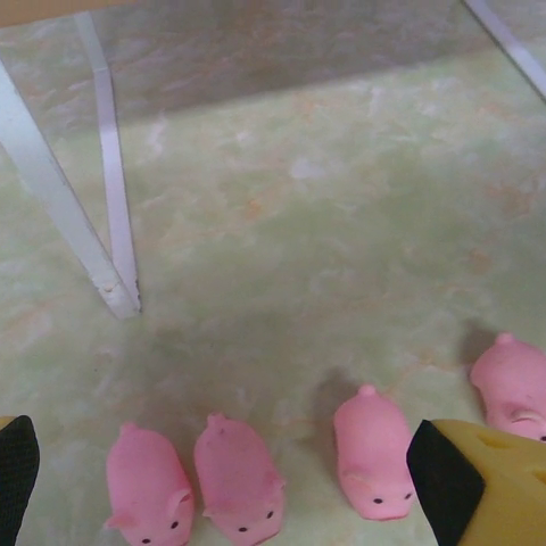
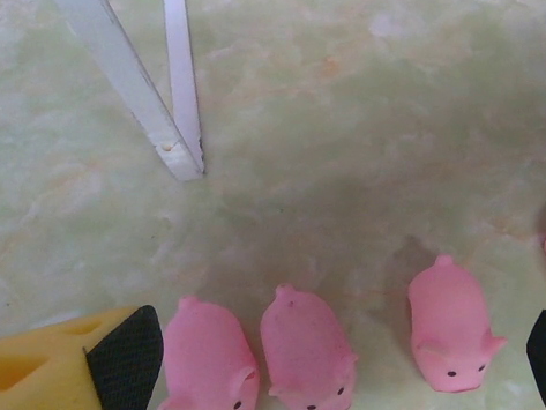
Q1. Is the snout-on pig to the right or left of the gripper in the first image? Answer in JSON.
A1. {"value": "left"}

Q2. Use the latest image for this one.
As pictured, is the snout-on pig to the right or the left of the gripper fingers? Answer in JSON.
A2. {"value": "right"}

